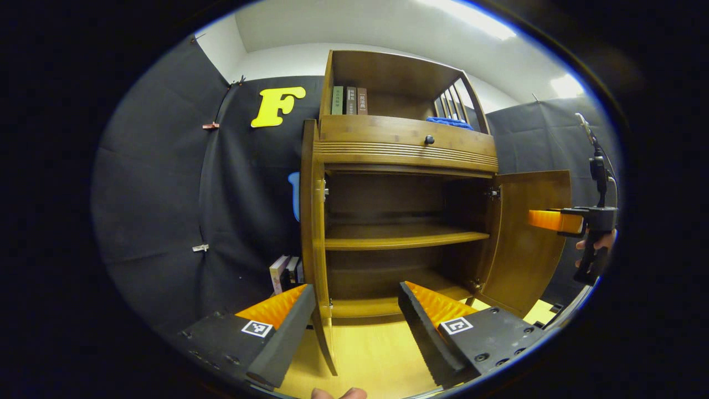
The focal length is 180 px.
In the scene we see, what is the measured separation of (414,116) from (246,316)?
3.409 feet

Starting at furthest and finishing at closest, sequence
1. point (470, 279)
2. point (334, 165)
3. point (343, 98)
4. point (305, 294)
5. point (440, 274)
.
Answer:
point (440, 274)
point (343, 98)
point (470, 279)
point (334, 165)
point (305, 294)

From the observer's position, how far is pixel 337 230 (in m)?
0.634

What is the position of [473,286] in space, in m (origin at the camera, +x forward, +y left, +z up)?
(0.485, -0.456, -0.364)

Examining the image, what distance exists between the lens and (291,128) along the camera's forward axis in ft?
2.622

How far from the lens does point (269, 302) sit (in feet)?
0.320

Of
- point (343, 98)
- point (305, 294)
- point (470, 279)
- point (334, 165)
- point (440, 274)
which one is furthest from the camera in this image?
point (440, 274)

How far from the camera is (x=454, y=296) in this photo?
50.3 cm

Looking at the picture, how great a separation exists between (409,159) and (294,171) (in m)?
0.577

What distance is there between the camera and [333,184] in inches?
30.44

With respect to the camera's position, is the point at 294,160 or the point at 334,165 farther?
the point at 294,160

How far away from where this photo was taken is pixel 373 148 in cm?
41.9

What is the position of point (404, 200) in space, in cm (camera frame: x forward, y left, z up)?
(79.5, -23.7, 0.7)

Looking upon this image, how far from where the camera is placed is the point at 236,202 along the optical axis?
2.516 ft

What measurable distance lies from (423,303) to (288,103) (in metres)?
1.066

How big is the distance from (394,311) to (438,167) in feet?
1.832

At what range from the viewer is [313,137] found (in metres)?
0.146

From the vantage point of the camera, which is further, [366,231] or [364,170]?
[366,231]

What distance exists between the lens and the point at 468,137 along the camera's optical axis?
1.379 ft

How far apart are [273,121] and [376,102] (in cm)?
55.6

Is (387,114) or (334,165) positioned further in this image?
(387,114)

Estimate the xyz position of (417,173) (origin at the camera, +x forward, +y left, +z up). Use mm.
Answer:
(458, -177, 91)

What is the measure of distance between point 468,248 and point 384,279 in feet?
1.380
